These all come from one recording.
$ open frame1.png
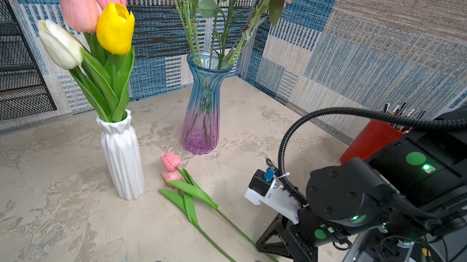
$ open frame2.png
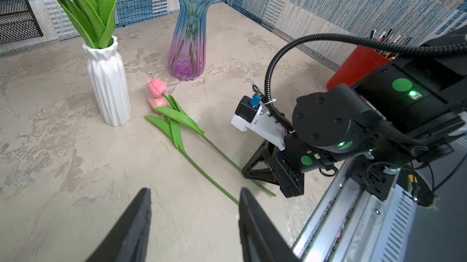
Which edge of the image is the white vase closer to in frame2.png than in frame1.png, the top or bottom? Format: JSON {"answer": "top"}
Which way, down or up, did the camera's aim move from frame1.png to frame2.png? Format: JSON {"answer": "down"}
